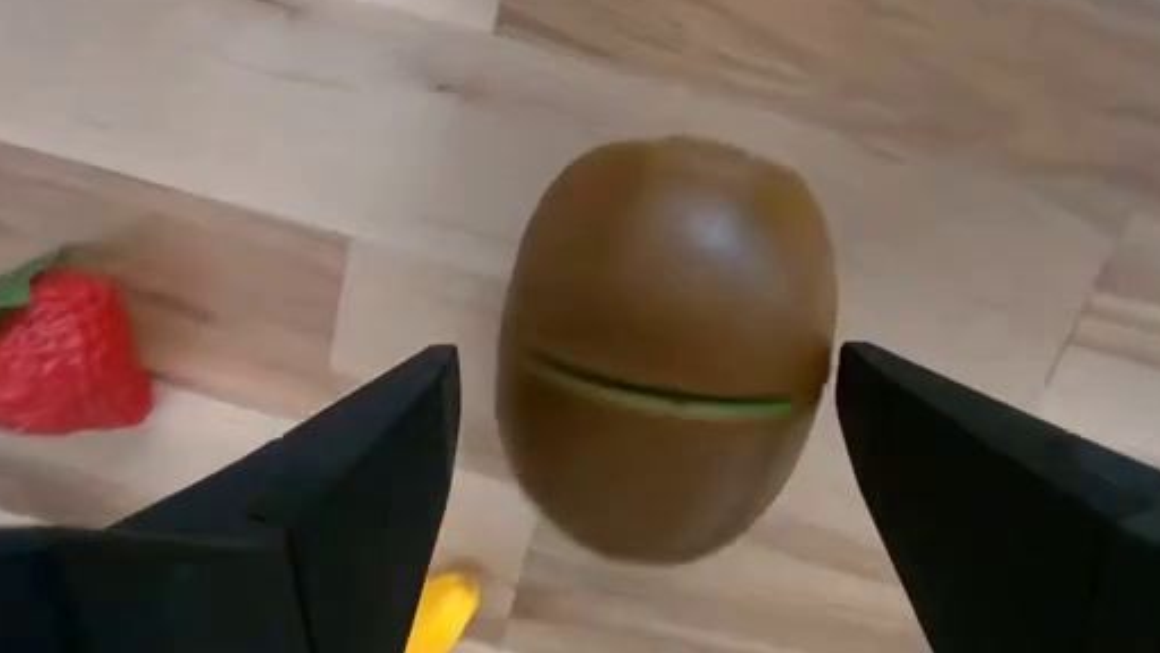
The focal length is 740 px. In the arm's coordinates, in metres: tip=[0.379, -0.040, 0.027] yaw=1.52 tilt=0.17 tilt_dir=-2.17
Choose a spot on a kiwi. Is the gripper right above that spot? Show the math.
Kiwi: pixel (669, 343)
Spot straight below the gripper: (658, 371)
Offset right in the image ~ 0.002 m
Offset up in the image ~ 0.009 m
Image right, in the arm's axes = (cos(yaw), sin(yaw)) = (cos(1.52), sin(1.52)) = (0.051, 0.999)
Image up, in the arm's axes = (-sin(yaw), cos(yaw)) = (-0.999, 0.051)
Move = offset right * image right + offset up * image up = 0.002 * (0.051, 0.999) + 0.009 * (-0.999, 0.051) = (-0.009, 0.002) m
New position = tip + move = (0.379, -0.040) + (-0.009, 0.002) = (0.370, -0.038) m
Length of the move = sqrt((-0.009)**2 + 0.002**2) = 0.009 m
Lined up (within 0.02 m)? 0.009 < 0.02, so yes
